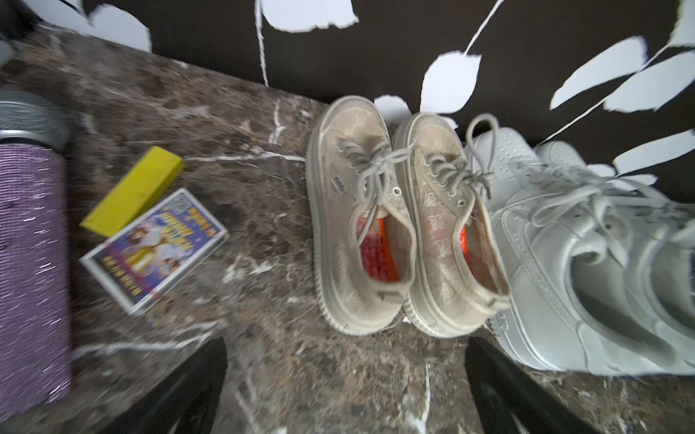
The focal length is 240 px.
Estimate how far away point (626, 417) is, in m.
0.27
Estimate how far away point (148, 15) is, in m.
0.29
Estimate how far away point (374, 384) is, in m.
0.22
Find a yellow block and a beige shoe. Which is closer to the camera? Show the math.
Yellow block: at (136, 193), depth ~ 22.4 cm
Beige shoe: at (459, 291), depth ~ 20.0 cm
Compare the depths: 20.0 < 22.4
Closer to the camera: beige shoe
